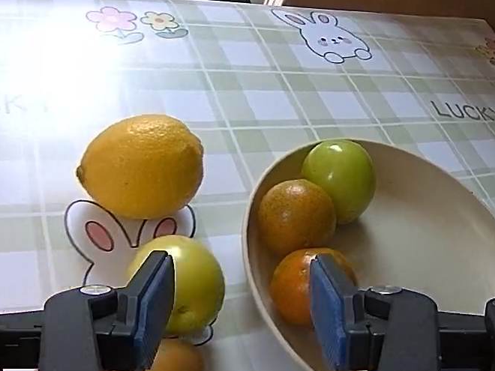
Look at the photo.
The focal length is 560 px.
Input: To grab the lemon at [143, 166] from the side while staying clear of the green fruit at [339, 166], approach from its left or right side, camera's view?
Output: Left
Input: Which direction, left or right, must x grow across the image so that the green fruit at [339, 166] gets a smaller x than the lemon at [143, 166]?
Output: Left
Input: Is the beige plate at [427, 237] closer to the right or left edge of the photo?
Output: Right
